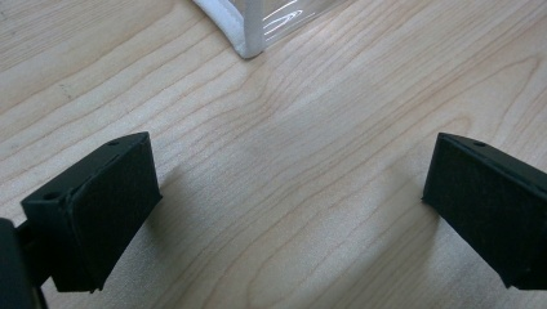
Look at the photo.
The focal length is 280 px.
In this image, the depth of pixel column 404, row 116 is roughly 4.4 inches.
A string stretched from pixel column 404, row 116 to pixel column 312, row 57 would measure 1.8 inches.
Of the pair pixel column 196, row 237 and pixel column 498, row 35, the one farther out is pixel column 498, row 35.
Seen from the camera, pixel column 312, row 57 lies at a depth of 4.8 inches.
Of pixel column 292, row 227 and pixel column 107, row 77, the one in front from the camera's view is pixel column 292, row 227.
